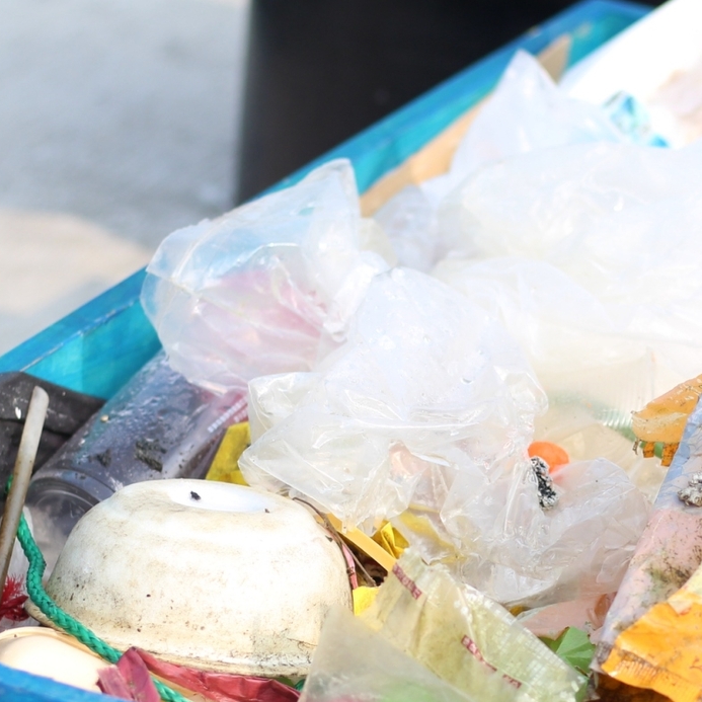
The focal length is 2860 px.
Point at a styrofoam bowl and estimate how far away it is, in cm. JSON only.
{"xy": [204, 574], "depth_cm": 125.1}
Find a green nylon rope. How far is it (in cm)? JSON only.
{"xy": [87, 633], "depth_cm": 124.3}
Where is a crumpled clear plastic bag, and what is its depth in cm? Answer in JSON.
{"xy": [678, 261], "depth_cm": 146.7}
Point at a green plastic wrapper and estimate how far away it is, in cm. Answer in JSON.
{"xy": [446, 697], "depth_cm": 119.8}
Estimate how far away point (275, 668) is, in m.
1.265
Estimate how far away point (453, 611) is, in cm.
125.0
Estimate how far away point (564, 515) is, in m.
1.336
